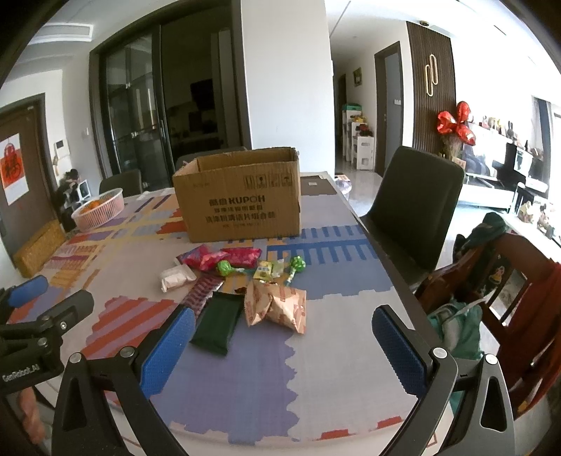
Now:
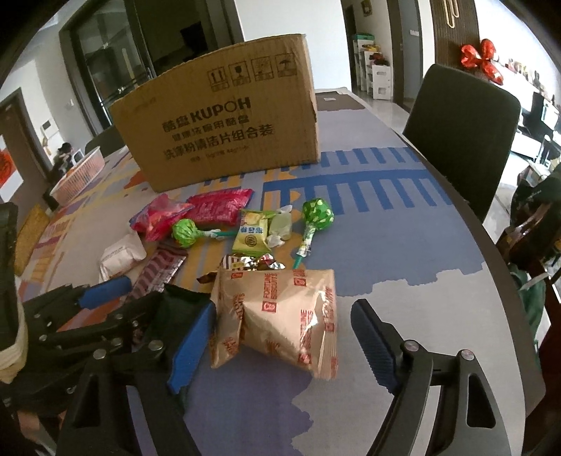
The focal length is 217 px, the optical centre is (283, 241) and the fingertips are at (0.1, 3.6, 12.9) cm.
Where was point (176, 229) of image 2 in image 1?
[220, 265]
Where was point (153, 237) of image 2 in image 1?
[203, 268]
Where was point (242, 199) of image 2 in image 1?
[256, 253]
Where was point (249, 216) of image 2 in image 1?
[262, 262]
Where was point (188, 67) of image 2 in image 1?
[232, 170]
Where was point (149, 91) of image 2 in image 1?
[206, 177]
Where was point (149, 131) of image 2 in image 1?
[199, 202]
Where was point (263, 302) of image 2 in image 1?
[280, 297]
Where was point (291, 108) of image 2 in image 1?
[287, 204]
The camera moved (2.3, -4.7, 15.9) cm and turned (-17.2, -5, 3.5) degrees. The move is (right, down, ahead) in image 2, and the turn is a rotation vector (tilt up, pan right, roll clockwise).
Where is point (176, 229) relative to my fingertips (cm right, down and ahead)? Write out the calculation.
Same point in image 1: (220, 265)
Lens distortion: too large to triangulate
Depth: about 16.9 cm
Right of the camera: about -9.2 cm
Down from the camera: about -1.0 cm
Offset = (right, down, depth) - fingertips = (-9.2, -1.0, 16.9) - (0.1, 3.6, 12.9) = (-9.3, -4.6, 4.0) cm
Is that point where the fingertips would close? no
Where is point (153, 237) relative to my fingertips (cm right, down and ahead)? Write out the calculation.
Same point in image 1: (203, 268)
Lens distortion: too large to triangulate
Depth: about 17.0 cm
Right of the camera: about -11.8 cm
Down from the camera: about -0.4 cm
Offset = (right, down, depth) - fingertips = (-11.8, -0.4, 17.0) - (0.1, 3.6, 12.9) = (-11.9, -4.0, 4.1) cm
Is that point where the fingertips would close? no
